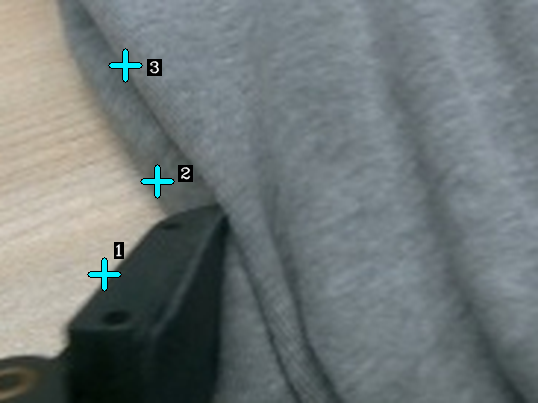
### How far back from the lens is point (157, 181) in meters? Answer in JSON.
{"result_m": 0.103}

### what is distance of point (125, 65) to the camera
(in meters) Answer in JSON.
{"result_m": 0.106}

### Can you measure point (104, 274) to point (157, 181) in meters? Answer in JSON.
{"result_m": 0.023}

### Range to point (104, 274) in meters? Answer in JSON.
{"result_m": 0.115}

